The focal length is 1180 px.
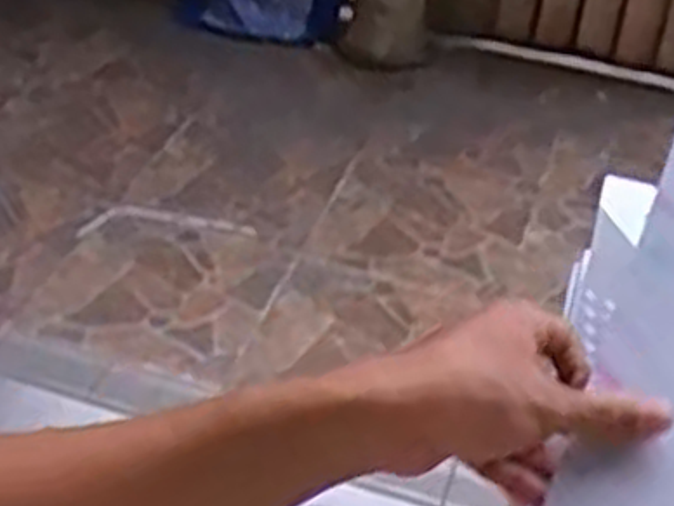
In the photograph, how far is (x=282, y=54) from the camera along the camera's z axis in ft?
9.598

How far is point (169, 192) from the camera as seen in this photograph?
2.423 metres

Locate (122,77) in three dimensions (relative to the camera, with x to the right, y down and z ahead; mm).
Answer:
(-509, -416, 2760)

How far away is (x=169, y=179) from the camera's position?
2425 millimetres

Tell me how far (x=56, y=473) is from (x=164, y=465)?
0.040 m

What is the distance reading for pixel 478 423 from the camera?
0.502m

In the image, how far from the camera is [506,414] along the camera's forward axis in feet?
1.650

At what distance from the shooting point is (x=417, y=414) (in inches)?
19.13

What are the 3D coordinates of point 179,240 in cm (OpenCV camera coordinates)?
(-30.4, -2.5, 227.3)

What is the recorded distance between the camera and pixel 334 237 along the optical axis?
245.1 centimetres

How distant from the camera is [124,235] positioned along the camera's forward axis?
2.290 meters

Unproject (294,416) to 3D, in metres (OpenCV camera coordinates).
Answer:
(-0.017, 0.063, 0.467)

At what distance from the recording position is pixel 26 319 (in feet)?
7.010

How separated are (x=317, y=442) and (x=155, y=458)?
0.212ft
